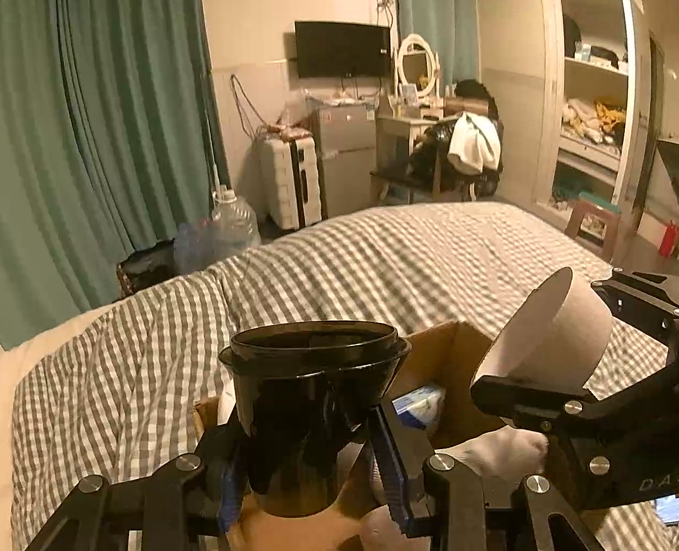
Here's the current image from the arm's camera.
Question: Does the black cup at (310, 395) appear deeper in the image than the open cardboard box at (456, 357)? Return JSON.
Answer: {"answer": false}

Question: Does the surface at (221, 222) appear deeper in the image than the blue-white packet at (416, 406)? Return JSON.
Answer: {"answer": true}

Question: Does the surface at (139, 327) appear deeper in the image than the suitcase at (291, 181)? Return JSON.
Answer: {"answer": false}

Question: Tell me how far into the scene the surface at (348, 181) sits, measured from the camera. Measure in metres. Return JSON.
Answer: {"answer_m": 2.131}

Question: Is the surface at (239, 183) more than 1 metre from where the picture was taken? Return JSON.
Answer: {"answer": true}

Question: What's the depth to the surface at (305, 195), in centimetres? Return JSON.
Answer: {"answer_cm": 201.1}

